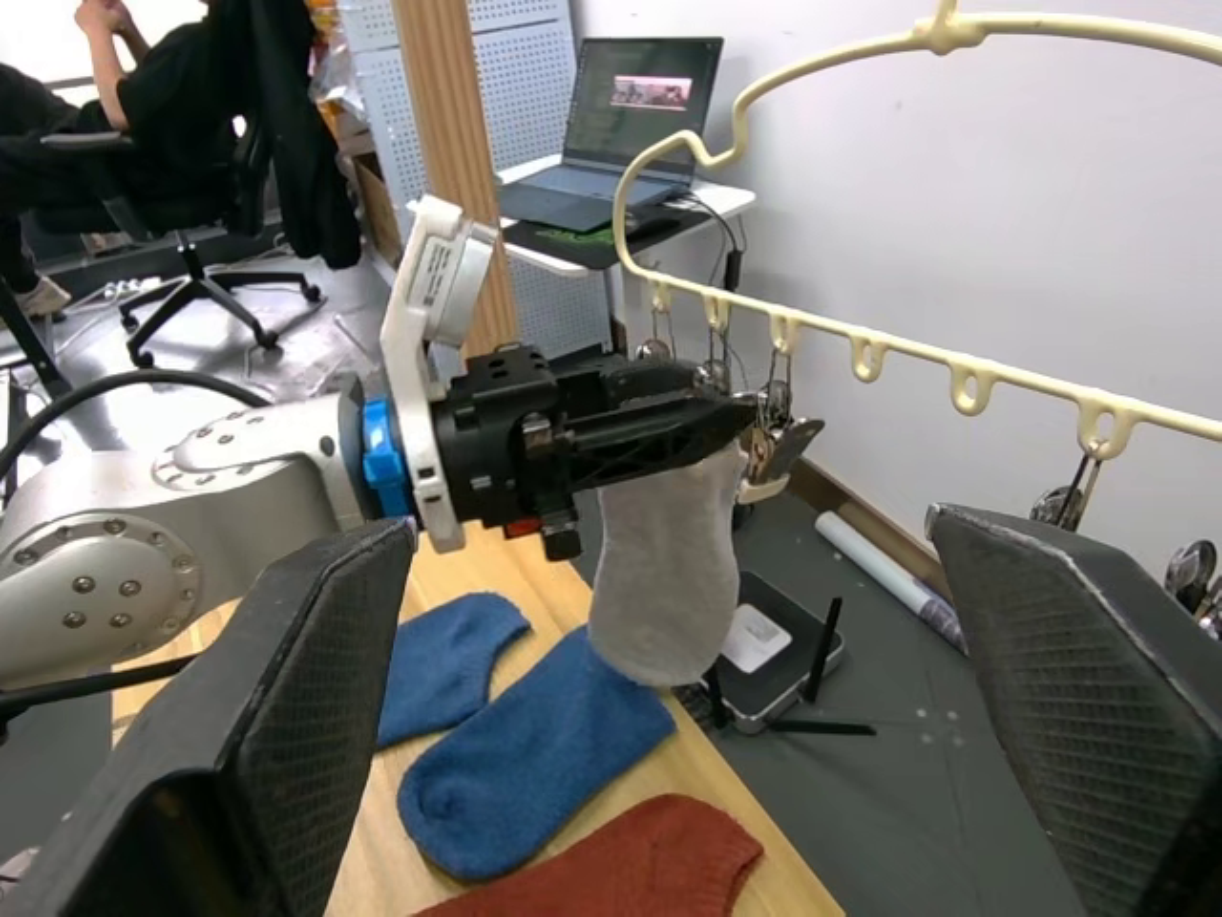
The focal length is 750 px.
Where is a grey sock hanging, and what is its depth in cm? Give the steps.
Position in the image: (661, 575)
Opposite edges: (598, 559), (737, 567)
Size in the image = √((737 - 598)² + (567 - 559)²) = 139 px
True size ≈ 7.1 cm
Distance from the camera = focal length × true size / size in the image = 750 × 7.1 / 139 = 38.3 cm
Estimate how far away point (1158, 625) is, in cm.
6.7
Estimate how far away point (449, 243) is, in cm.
23.5
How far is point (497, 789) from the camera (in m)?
0.368
